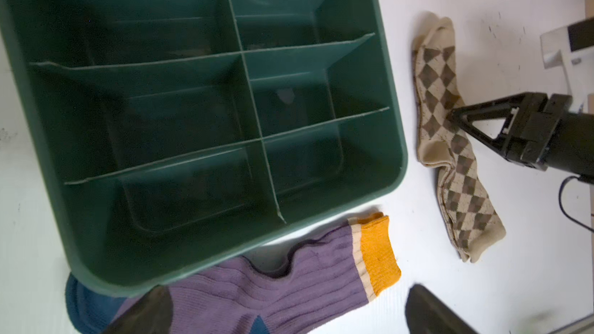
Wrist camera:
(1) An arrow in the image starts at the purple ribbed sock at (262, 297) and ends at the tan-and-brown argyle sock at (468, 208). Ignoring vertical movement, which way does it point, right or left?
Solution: Right
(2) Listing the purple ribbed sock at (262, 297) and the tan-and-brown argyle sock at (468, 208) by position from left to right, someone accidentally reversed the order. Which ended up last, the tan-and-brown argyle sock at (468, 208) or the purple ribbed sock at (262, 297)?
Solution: The purple ribbed sock
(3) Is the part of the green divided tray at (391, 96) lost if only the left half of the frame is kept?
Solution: Yes
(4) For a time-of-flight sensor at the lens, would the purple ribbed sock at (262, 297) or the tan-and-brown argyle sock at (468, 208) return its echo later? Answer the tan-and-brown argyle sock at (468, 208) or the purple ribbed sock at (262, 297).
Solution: The tan-and-brown argyle sock
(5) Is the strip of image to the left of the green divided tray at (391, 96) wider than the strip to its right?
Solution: Yes
